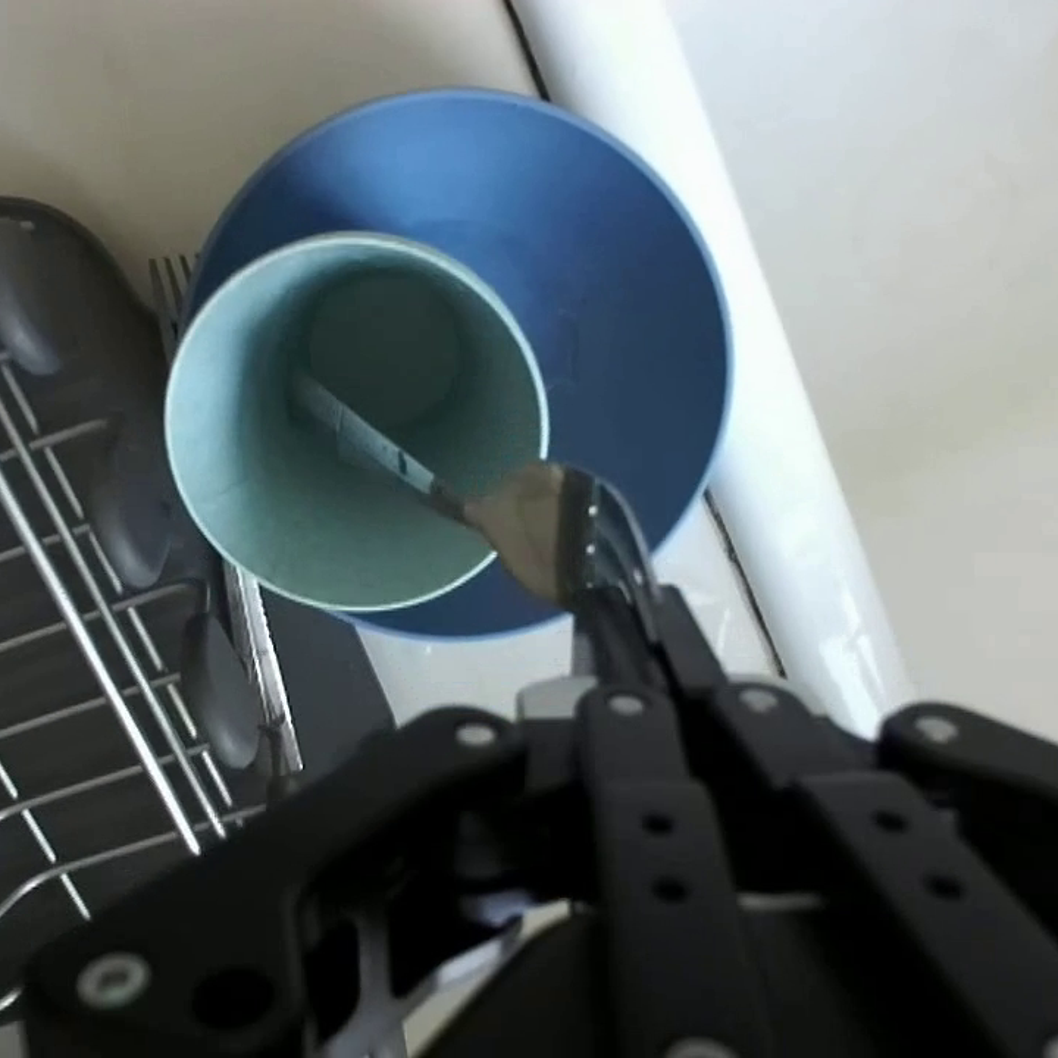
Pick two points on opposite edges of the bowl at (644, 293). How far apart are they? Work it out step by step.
Actual size ≈ 15.4 cm
Opposite edges: (270, 158), (728, 389)
Size in pixels = √((728 − 270)² + (389 − 158)²) = 513 px
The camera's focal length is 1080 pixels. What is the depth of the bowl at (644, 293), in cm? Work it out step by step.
Depth = focal length × actual size / size in pixels = 1080 × 15.4 / 513 = 32.4 cm
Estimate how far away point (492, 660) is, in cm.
42.8
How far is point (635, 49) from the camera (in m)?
0.35
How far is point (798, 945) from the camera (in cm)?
9.1
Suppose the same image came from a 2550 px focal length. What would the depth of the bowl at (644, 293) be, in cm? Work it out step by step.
Depth = focal length × actual size / size in pixels = 2550 × 15.4 / 513 = 76.5 cm
